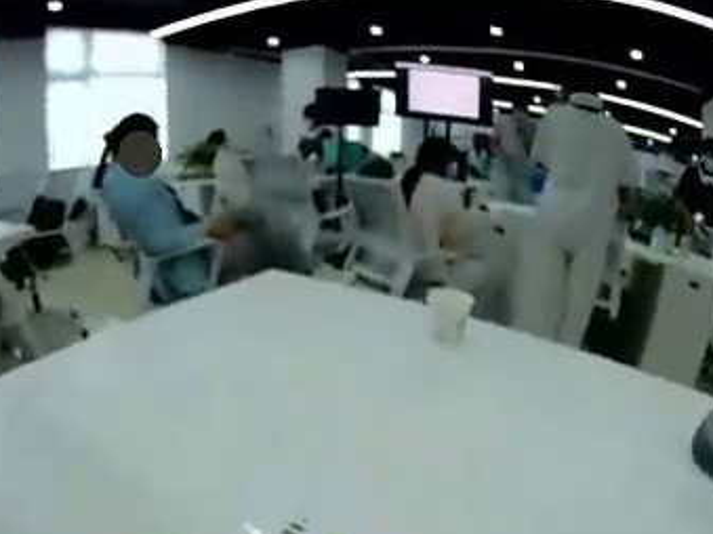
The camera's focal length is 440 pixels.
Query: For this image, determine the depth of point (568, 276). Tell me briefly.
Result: The depth of point (568, 276) is 1.93 m.
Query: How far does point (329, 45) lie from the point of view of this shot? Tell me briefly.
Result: The depth at point (329, 45) is 5.81 m.
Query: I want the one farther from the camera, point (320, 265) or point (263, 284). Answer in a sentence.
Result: Of point (320, 265) and point (263, 284), the more remote from the camera is point (320, 265).
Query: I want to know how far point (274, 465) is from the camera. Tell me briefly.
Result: Point (274, 465) has a depth from the camera of 0.40 m.
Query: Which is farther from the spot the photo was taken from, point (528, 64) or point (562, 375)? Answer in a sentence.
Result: Comparing point (528, 64) with point (562, 375), the object at greater depth is point (528, 64).
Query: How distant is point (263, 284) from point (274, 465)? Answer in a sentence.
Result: Taking depth into account, point (274, 465) and point (263, 284) are 0.57 m apart.
